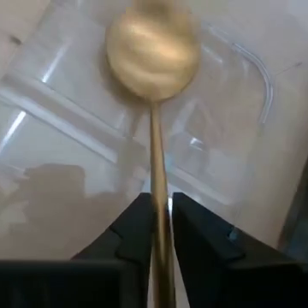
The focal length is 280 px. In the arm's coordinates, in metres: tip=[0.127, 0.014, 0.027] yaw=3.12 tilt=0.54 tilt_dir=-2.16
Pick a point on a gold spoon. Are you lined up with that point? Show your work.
Gold spoon: at (152, 47)
Going straight down, the gripper lands at: (129, 194)
Error right in the image ≈ 0.003 m
Error up in the image ≈ 0.073 m
Image right, in the arm's axes = (cos(yaw), sin(yaw)) = (cos(3.12), sin(3.12)) = (-1.000, 0.022)
Image up, in the arm's axes = (-sin(yaw), cos(yaw)) = (-0.022, -1.000)
Move = error right * image right + error up * image up = 0.003 * (-1.000, 0.022) + 0.073 * (-0.022, -1.000) = (-0.005, -0.073) m
New position = tip + move = (0.127, 0.014) + (-0.005, -0.073) = (0.122, -0.059) m
Length of the move = sqrt((-0.005)^2 + (-0.073)^2) = 0.073 m
Lined up (within 0.02 m)? 0.073 >= 0.02, so no
